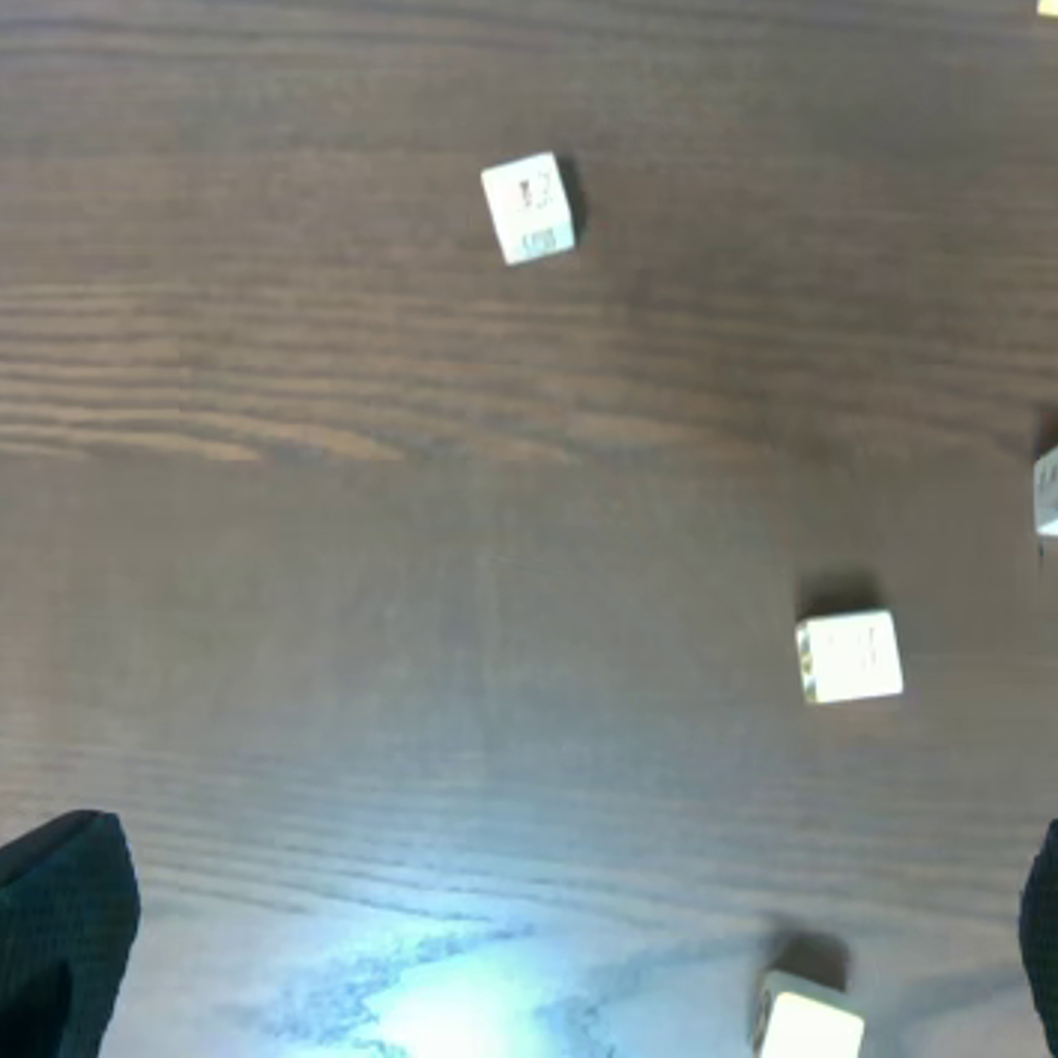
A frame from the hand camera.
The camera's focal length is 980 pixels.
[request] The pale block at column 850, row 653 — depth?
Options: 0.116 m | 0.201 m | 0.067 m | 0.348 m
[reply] 0.348 m
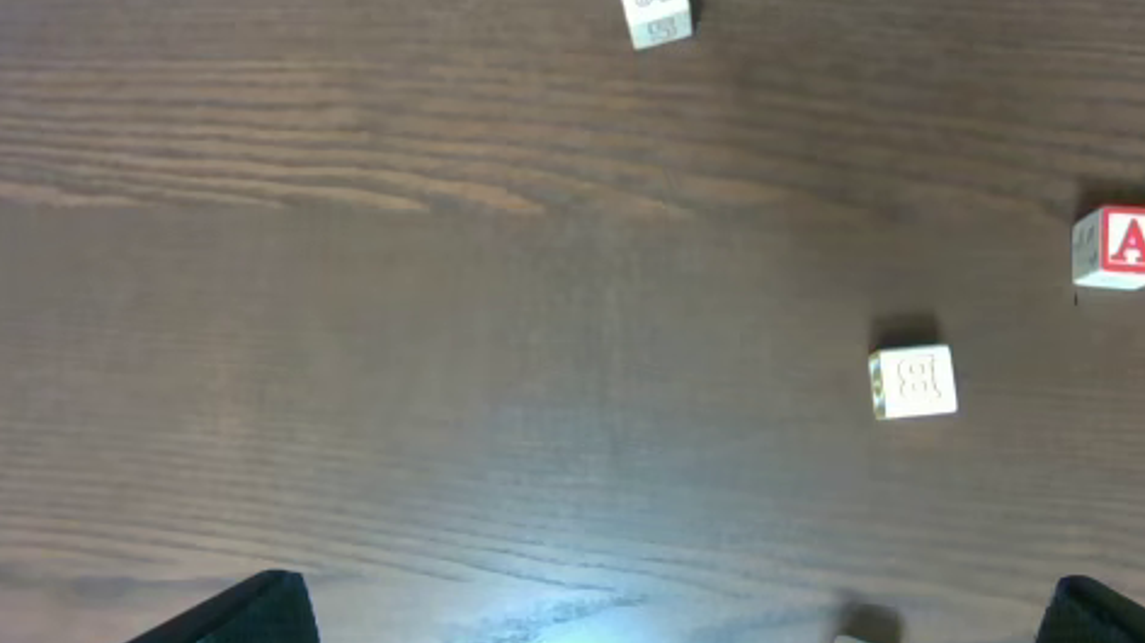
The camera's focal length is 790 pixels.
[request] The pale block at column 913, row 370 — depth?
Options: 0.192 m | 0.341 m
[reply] 0.341 m
